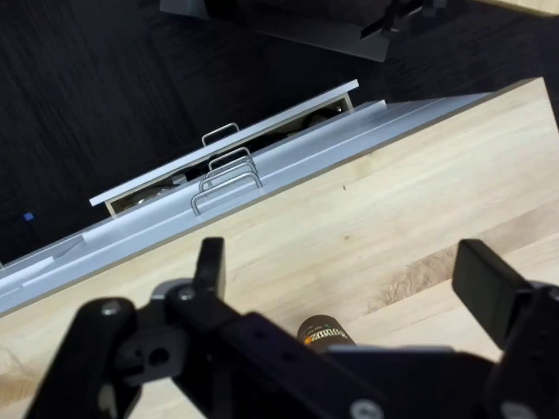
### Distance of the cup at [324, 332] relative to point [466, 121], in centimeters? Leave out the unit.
30.2

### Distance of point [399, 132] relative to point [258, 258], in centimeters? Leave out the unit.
23.9

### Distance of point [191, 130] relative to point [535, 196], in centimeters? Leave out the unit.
102.3

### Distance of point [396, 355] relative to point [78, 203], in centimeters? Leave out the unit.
143.6

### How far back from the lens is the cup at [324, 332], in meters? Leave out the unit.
0.482

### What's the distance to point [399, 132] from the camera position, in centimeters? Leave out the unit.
54.8

